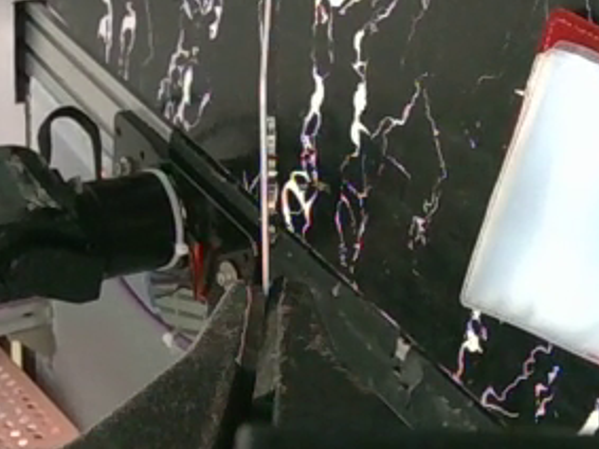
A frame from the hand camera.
- How far is the spot at pixel (233, 64) from where the picture was taken, in cm? Digits only.
= 50.3
- Which is nearer to the camera, would you say: the spot at pixel (58, 208) or the spot at pixel (117, 293)?
= spot at pixel (58, 208)
- Is it the spot at pixel (540, 22) or the spot at pixel (147, 41) that's closer to the camera?
= spot at pixel (540, 22)
- Distance of the spot at pixel (585, 270) from the lens, in cm? Digits only.
= 29.9
- How far does the spot at pixel (147, 41) sit from the spot at pixel (233, 64), in cm? Digits only.
= 11.5
